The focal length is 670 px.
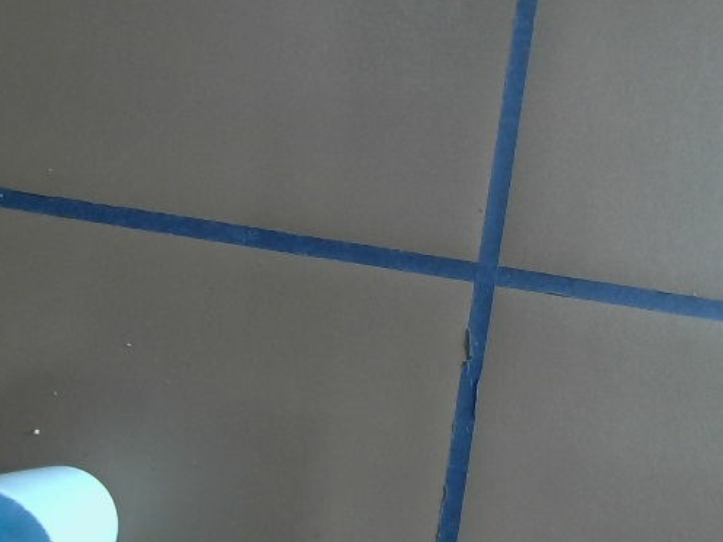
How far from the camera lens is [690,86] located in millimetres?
338

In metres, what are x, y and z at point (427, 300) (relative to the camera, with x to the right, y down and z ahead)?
(0.033, 0.015, 0.332)

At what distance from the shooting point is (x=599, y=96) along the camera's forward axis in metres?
0.34

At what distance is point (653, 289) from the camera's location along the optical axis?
0.33 m

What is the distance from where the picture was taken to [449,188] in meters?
0.34

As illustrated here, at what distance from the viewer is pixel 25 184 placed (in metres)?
0.34

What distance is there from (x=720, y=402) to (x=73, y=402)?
0.32m

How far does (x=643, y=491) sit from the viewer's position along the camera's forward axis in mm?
326

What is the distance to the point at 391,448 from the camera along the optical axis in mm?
327

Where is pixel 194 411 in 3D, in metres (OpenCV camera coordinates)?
(-0.081, 0.068, 0.329)

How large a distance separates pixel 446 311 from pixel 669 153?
0.14 m

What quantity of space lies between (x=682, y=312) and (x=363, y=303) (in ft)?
0.52

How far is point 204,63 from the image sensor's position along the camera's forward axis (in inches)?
13.36

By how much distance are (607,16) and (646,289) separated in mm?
139

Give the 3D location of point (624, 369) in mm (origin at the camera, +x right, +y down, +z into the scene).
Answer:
(129, 48, 330)

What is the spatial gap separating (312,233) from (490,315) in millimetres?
97

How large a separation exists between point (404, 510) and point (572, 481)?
83mm

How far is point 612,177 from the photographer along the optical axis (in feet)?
1.10
